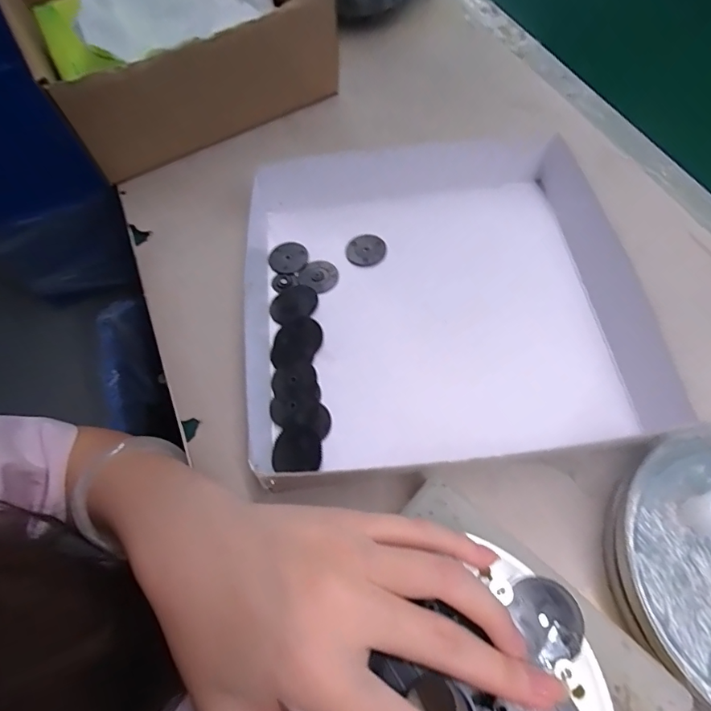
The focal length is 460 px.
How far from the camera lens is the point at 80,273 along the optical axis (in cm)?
117.5

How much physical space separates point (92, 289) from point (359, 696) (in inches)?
50.73

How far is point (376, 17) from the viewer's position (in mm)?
417

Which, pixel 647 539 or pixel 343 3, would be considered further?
pixel 343 3

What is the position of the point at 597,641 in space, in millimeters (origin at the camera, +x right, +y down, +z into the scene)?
(96, 114, 185)

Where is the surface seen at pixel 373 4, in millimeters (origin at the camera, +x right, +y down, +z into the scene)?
(16, -310, 408)

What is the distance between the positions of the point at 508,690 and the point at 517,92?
0.394 metres

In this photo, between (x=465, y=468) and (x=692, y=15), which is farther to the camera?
(x=692, y=15)

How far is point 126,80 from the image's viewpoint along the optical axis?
31.4 cm

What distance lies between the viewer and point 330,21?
0.340 meters

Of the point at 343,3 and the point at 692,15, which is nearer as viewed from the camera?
the point at 343,3

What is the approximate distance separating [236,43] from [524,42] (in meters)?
0.258

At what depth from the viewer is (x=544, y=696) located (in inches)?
5.98

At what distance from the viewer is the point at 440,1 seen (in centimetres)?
44.9

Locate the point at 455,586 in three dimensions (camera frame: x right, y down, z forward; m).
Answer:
(0.033, 0.077, 0.153)

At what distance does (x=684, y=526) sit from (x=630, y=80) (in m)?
0.856

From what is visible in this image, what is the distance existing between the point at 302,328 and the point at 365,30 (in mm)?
305

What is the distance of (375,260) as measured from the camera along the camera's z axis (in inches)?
12.16

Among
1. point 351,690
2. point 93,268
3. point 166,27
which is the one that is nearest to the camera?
point 351,690

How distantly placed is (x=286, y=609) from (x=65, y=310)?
1.422 m

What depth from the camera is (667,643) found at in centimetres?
19.4

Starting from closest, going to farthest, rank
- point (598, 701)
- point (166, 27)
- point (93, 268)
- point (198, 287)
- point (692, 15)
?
point (598, 701)
point (198, 287)
point (166, 27)
point (692, 15)
point (93, 268)

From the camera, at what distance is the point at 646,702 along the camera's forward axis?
0.573 ft
